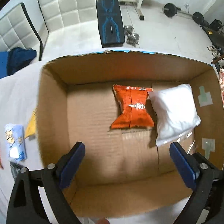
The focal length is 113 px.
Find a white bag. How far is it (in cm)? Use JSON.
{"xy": [172, 113], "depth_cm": 20.3}
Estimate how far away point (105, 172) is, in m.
0.222
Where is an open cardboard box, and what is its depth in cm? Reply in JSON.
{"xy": [53, 114], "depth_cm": 16.6}
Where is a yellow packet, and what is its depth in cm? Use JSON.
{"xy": [31, 125], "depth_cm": 18.1}
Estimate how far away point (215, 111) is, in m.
0.193
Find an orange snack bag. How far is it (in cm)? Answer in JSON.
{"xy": [131, 110], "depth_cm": 20.9}
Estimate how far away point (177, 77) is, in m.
0.250
